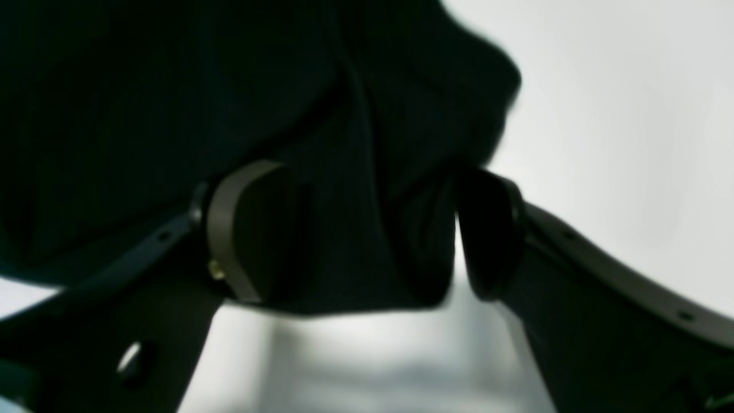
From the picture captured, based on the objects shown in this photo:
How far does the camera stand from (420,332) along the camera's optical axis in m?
0.14

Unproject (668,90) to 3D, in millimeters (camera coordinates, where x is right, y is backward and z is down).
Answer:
(136, -140, -53)

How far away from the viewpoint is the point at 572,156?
0.15 m

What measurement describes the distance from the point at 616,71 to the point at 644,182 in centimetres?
5.4

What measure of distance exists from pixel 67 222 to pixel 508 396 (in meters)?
0.20

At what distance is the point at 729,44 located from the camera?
0.447 feet

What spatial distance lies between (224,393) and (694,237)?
0.23 m

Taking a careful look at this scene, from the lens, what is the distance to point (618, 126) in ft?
0.47

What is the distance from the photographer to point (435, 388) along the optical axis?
0.14 m

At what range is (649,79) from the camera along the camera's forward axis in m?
0.14

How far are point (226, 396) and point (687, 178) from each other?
0.24 m

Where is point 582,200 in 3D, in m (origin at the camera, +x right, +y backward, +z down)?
(0.097, -0.142, -0.003)

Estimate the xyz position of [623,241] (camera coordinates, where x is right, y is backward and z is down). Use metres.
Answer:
(0.112, -0.136, 0.015)

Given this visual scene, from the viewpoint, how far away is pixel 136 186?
0.13 m

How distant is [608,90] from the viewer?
0.479ft

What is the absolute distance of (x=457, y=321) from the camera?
5.47 inches

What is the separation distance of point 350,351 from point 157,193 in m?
0.11

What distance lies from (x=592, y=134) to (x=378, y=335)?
13.6cm
